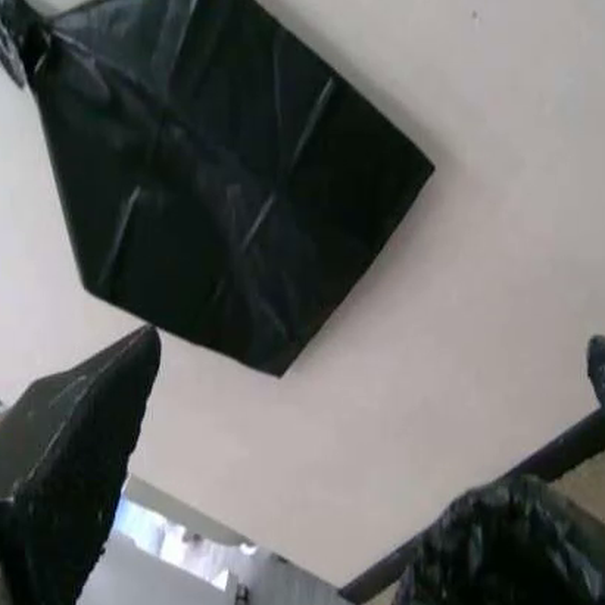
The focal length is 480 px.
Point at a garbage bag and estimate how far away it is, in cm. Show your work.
Location: (236, 186)
Opposite edges: (72, 240), (270, 15)
Apparent size = √((270 - 72)² + (240 - 15)²) = 300 px
True size ≈ 27.8 cm
Depth = focal length × true size / apparent size = 480 × 27.8 / 300 = 44.5 cm
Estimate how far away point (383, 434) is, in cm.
71.0
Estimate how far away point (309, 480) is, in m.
0.805
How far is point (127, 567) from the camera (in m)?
1.352
